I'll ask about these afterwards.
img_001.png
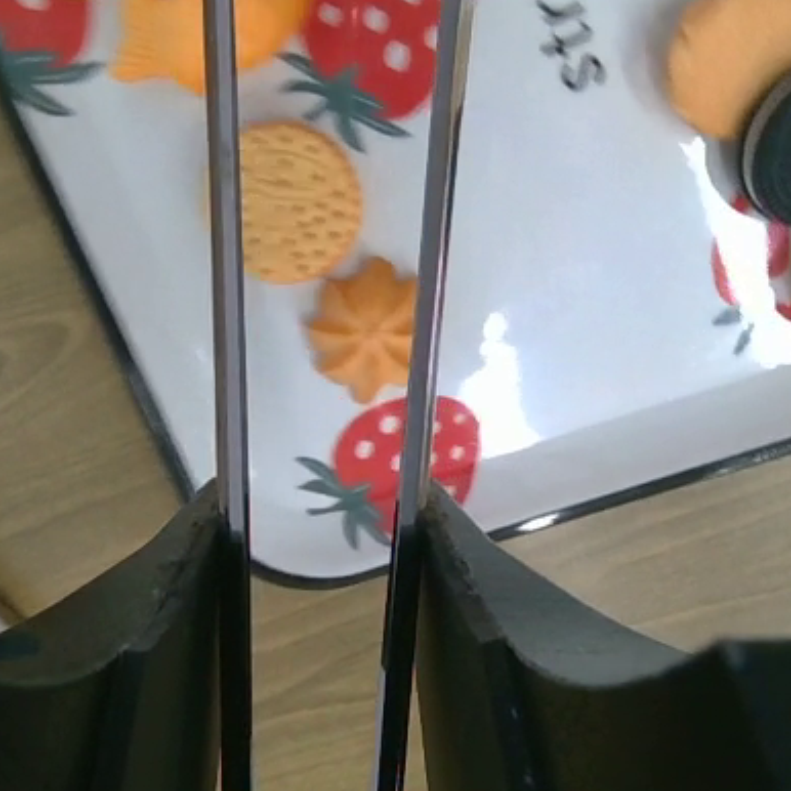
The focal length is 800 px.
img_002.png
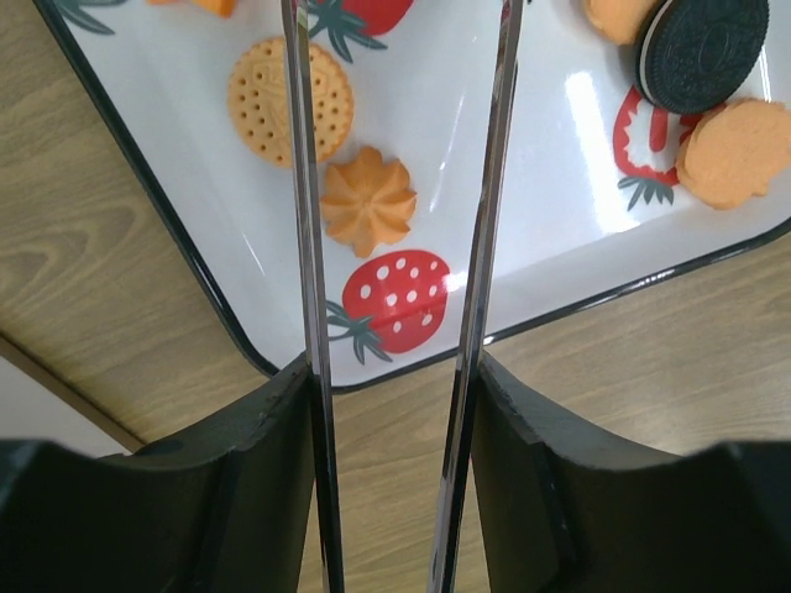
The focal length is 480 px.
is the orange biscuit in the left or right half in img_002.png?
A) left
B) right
A
